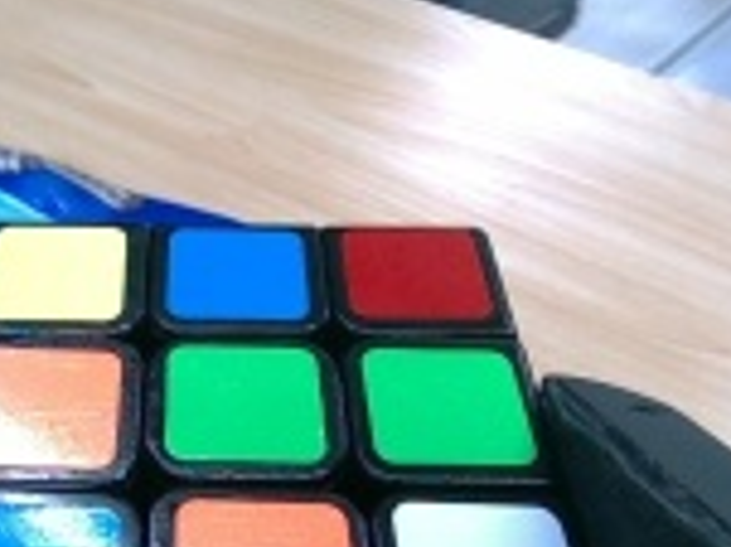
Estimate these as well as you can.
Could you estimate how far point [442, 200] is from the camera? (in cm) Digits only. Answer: 41.9
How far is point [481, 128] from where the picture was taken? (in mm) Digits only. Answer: 472
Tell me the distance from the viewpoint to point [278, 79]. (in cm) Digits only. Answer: 48.6
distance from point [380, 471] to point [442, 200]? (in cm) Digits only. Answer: 33.3
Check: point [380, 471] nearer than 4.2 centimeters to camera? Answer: no
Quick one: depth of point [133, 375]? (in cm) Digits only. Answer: 9.5
